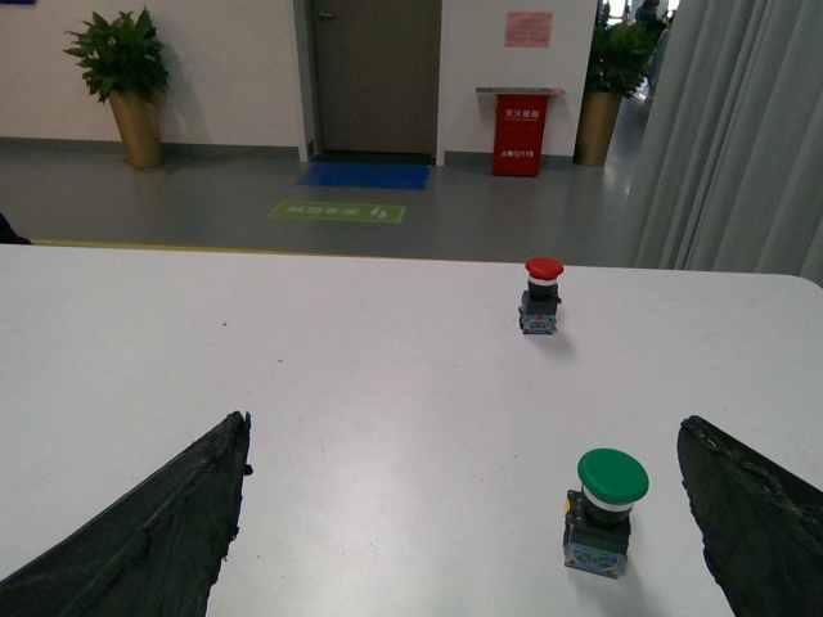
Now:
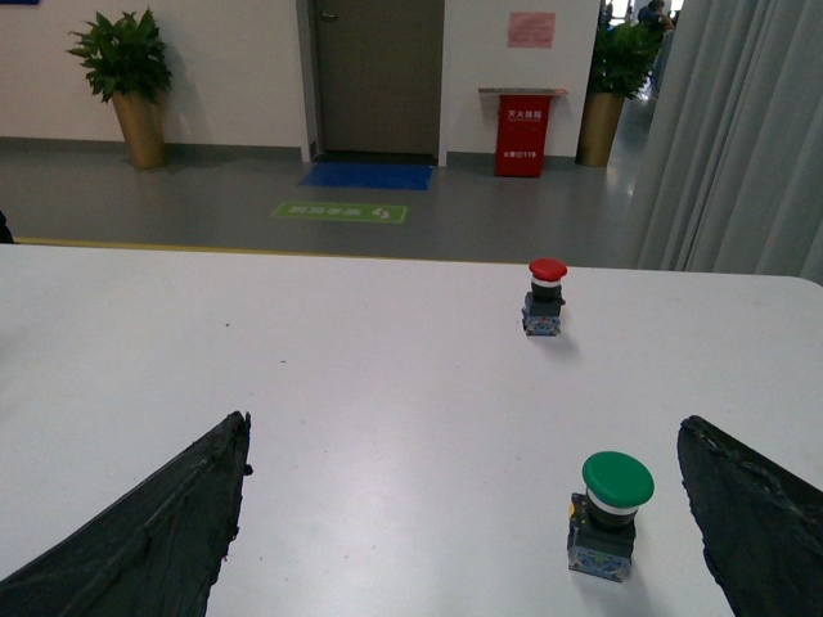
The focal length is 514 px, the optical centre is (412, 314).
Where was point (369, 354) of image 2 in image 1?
[366, 353]
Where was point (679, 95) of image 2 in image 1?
[676, 94]
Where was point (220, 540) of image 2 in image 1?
on the gripper
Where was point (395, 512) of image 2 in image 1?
[392, 510]
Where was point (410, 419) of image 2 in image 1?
[407, 418]
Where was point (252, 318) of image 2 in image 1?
[249, 317]
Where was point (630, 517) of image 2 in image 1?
[625, 513]
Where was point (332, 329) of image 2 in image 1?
[329, 328]
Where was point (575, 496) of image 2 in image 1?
[571, 493]
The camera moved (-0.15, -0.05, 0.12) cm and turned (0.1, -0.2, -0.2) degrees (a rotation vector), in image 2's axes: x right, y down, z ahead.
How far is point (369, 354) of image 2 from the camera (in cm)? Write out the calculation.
Match in image 1: (366, 353)
Lens distortion: small
Without the rotation = (366, 353) rotated by (-0.1, 0.2, 0.2) degrees = (368, 354)
Shift in x = 368 − 369 = -1 px, too small to triangulate
Depth by eye ≈ 51.0 cm
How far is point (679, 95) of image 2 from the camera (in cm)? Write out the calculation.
Match in image 1: (676, 94)
Lens distortion: small
Without the rotation = (676, 94) rotated by (-0.1, 0.2, 0.2) degrees = (679, 96)
Shift in y = 96 − 95 = 1 px, too small to triangulate
Depth by eye ≈ 146.8 cm
